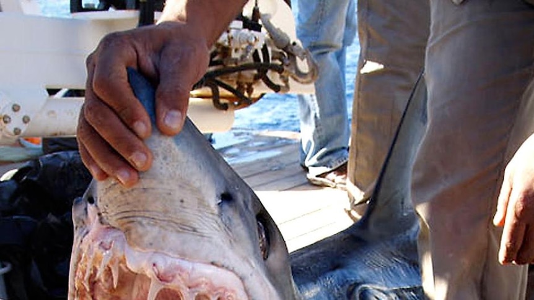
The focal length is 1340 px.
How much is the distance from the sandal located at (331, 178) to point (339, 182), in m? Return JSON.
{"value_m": 0.070}
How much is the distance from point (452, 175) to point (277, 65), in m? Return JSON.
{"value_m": 1.801}
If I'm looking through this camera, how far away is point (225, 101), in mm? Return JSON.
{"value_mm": 3857}
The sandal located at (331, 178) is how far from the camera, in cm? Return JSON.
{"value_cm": 457.8}
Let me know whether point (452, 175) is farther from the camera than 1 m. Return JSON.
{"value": true}
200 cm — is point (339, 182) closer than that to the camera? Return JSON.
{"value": false}
